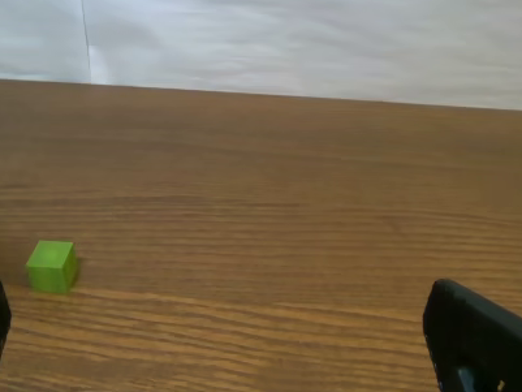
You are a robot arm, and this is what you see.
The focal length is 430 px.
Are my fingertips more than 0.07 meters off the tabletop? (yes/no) Yes
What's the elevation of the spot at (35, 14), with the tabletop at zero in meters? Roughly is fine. 0.10 meters
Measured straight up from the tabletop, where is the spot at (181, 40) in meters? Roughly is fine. 0.08 meters
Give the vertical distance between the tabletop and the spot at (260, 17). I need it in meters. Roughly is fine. 0.11 meters
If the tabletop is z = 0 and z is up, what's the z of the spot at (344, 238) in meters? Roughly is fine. 0.00 meters
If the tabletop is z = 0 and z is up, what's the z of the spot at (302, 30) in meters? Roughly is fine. 0.10 meters
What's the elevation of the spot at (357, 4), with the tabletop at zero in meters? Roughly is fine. 0.14 meters
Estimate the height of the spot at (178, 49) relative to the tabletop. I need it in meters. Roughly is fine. 0.06 meters
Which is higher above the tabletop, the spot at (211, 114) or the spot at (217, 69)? The spot at (217, 69)
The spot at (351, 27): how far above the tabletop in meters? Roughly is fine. 0.11 meters
